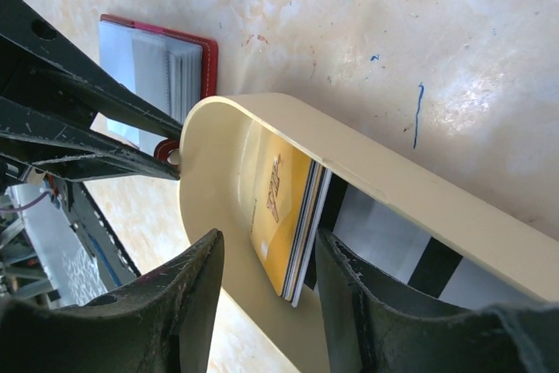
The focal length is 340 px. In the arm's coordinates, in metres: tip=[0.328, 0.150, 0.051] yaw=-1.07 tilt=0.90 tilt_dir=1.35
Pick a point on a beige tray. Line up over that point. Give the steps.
Beige tray: pixel (516, 252)
Going straight down, the gripper lands at: (292, 224)
Offset right in the image: about 0.088 m
Offset up in the image: about 0.023 m (measured parallel to the ground, though from here the point appears below the landing spot)
Image right, in the arm's axes = (cos(yaw), sin(yaw)) = (cos(-1.07), sin(-1.07)) = (0.480, -0.877)
Image up, in the arm's axes = (-sin(yaw), cos(yaw)) = (0.877, 0.480)
Move = offset right * image right + offset up * image up = 0.088 * (0.480, -0.877) + 0.023 * (0.877, 0.480) = (0.062, -0.066) m
New position = tip + move = (0.328, 0.150) + (0.062, -0.066) = (0.390, 0.084) m
Distance to move = sqrt(0.062^2 + (-0.066)^2) = 0.091 m
Lined up to begin with (within 0.02 m)? 0.091 >= 0.02, so no
